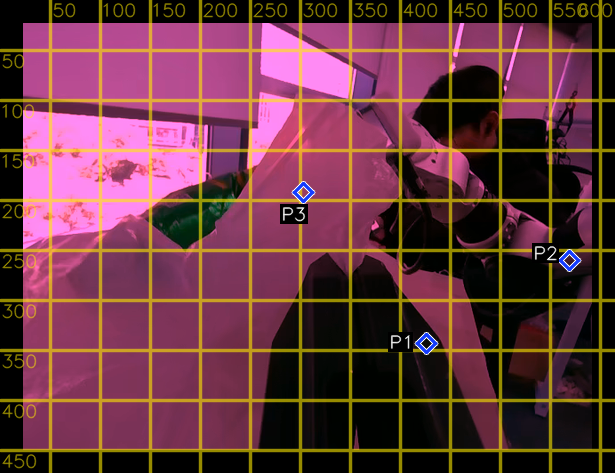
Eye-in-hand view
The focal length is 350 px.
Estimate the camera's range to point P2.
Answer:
Approximately 33.4 cm.
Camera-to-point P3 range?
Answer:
Depth: 11.9 cm.
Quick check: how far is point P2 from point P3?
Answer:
About 33.6 cm apart.
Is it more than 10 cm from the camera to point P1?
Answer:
no
